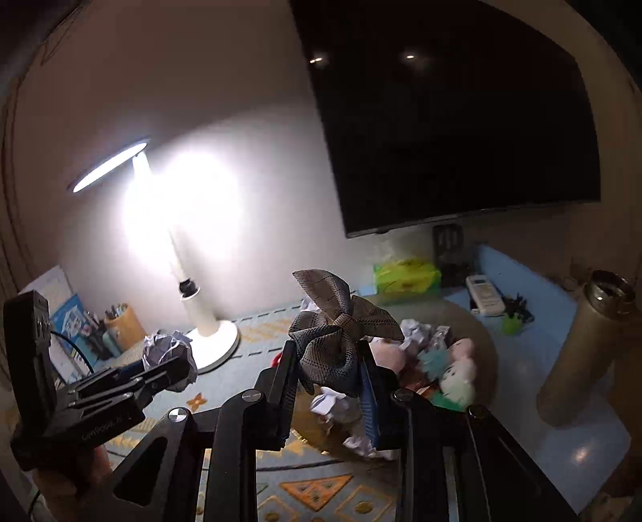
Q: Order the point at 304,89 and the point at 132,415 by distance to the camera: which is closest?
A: the point at 132,415
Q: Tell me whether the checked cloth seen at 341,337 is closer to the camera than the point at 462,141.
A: yes
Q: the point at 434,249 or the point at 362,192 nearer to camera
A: the point at 362,192
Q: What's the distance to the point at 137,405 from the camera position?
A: 4.1 inches
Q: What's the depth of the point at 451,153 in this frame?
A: 13.4 inches
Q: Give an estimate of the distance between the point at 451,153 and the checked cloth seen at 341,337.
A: 15.7 inches
